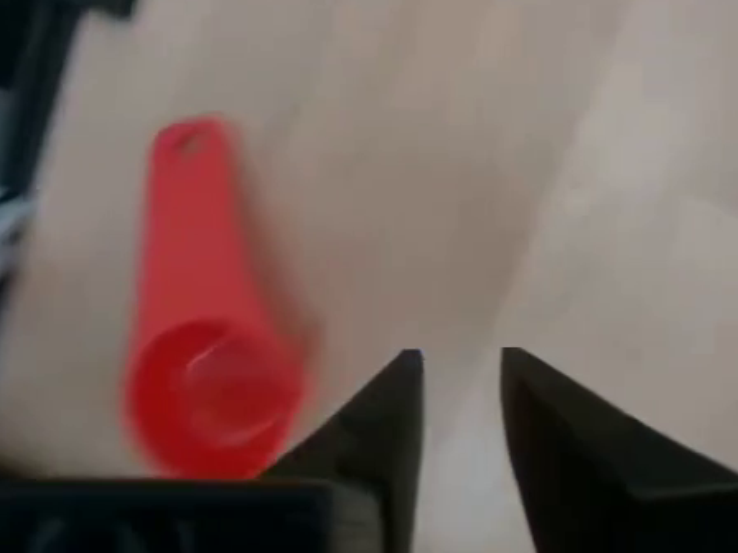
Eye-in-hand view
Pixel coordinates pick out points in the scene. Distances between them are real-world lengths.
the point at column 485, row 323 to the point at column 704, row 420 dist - 3 inches
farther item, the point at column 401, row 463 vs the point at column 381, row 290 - The point at column 381, row 290
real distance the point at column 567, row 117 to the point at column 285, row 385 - 6 inches
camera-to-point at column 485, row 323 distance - 8 inches
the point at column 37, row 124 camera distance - 8 inches
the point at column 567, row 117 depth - 7 inches
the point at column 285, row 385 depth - 8 inches
